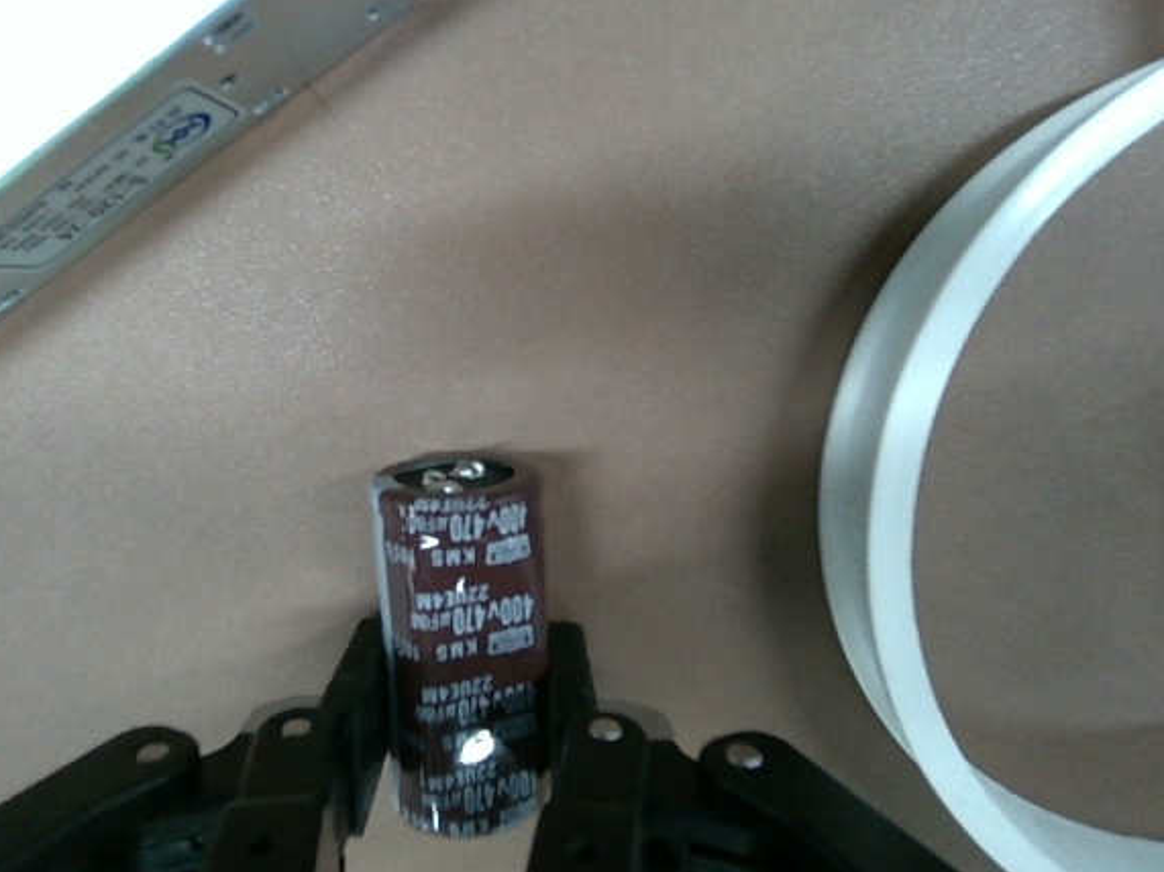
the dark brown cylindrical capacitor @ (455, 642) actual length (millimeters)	65
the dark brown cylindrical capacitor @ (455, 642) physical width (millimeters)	29
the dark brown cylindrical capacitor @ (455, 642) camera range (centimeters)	13.1
